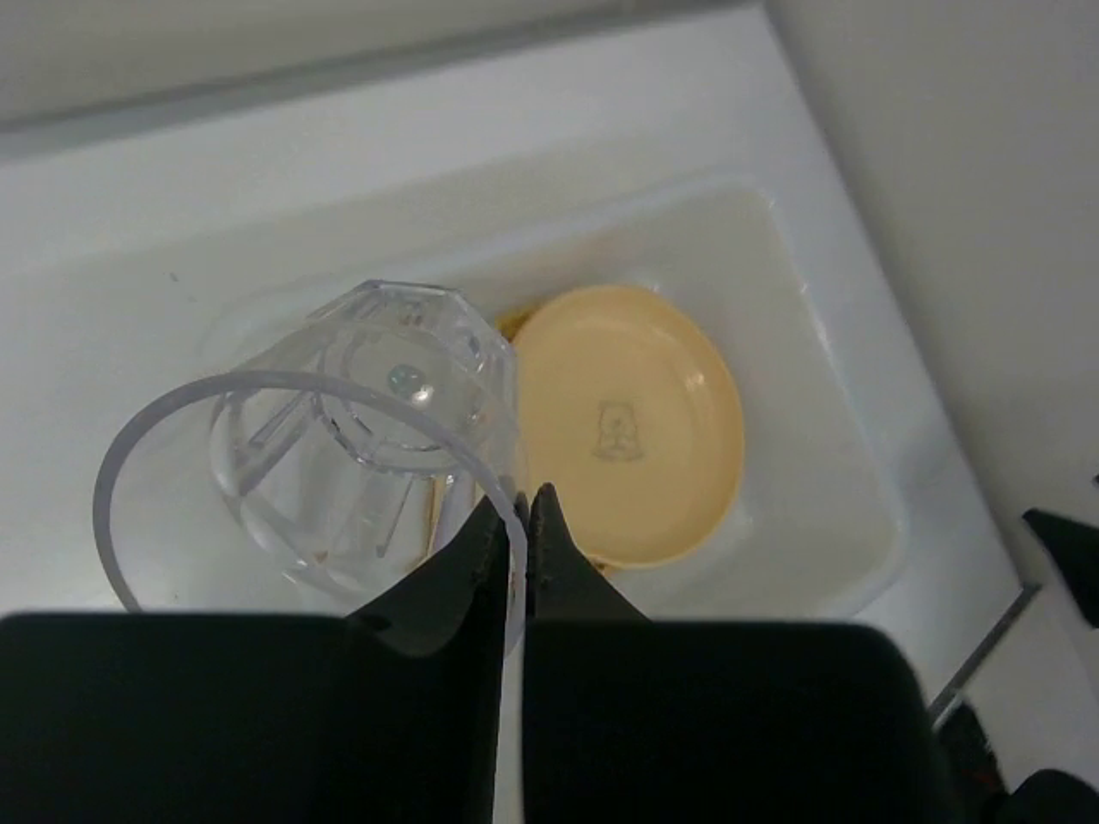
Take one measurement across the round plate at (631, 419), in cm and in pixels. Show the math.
Real span: about 20.1 cm
Edges: (621, 287), (642, 566)
Apparent span = sqrt((642 - 621)^2 + (566 - 287)^2) = 280 px
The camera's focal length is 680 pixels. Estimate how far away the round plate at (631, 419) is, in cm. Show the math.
Distance from the camera = focal length * real span / apparent span = 680 * 20.1 / 280 = 48.8 cm
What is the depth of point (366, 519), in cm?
19.7
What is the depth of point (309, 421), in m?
0.190
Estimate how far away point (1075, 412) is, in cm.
64.7
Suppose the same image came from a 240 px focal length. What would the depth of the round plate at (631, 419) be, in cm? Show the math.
Distance from the camera = focal length * real span / apparent span = 240 * 20.1 / 280 = 17.2 cm
